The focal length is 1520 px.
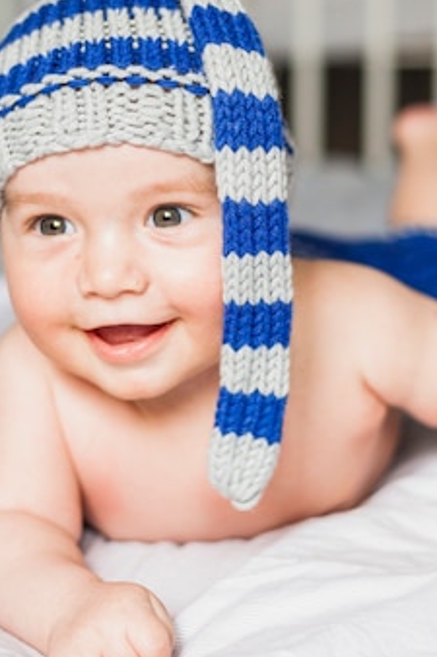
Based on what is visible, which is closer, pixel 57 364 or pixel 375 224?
pixel 57 364

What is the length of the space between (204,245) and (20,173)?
4.3 inches

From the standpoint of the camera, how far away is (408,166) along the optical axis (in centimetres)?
144

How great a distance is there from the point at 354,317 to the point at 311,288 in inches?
1.2

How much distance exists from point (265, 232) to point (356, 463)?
0.82ft

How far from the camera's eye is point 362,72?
4.11 m

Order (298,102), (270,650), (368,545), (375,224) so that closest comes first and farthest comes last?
(270,650) → (368,545) → (375,224) → (298,102)

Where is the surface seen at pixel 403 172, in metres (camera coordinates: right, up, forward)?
(0.18, 0.15, 1.44)

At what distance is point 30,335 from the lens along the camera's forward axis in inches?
32.1

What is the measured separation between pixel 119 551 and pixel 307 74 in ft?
5.95

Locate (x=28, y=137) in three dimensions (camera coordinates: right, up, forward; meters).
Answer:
(-0.10, 0.10, 0.78)

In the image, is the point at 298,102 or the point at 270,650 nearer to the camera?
the point at 270,650

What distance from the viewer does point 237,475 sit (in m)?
0.76

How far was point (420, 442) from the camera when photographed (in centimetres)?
105

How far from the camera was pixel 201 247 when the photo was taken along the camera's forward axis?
771mm

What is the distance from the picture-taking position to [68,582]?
79 cm

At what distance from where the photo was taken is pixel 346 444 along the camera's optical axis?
93cm

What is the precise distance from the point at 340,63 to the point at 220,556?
3276 millimetres

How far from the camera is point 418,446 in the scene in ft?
3.41

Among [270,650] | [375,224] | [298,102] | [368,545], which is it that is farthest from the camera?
[298,102]

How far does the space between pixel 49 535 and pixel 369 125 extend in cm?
204

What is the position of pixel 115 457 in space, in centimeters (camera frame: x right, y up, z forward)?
(-6, -8, 91)

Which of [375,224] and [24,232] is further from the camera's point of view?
[375,224]
